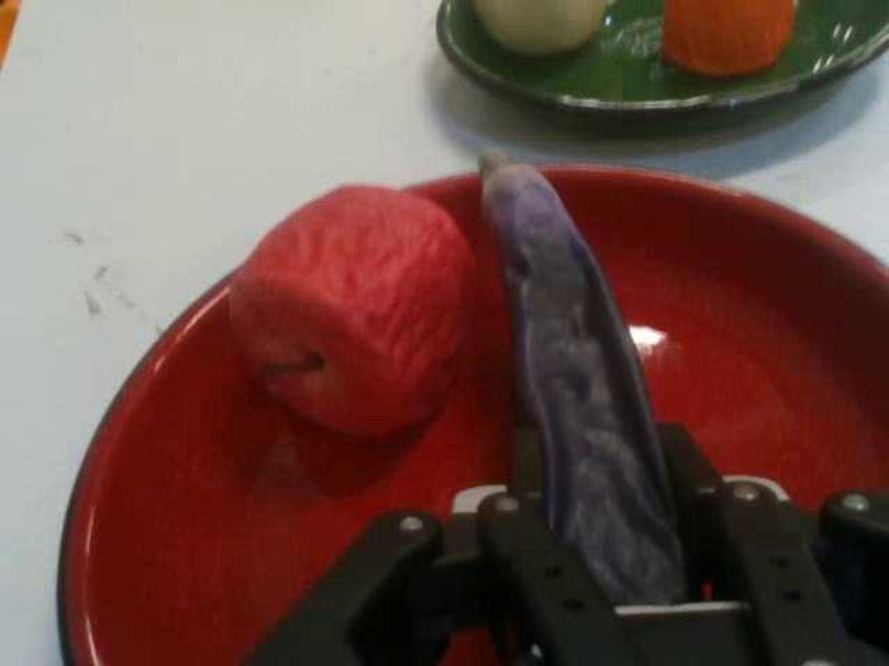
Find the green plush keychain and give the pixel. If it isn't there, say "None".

None

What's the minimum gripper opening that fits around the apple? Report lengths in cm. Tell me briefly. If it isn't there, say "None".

A grasp on the apple requires a jaw opening of about 7.1 centimeters.

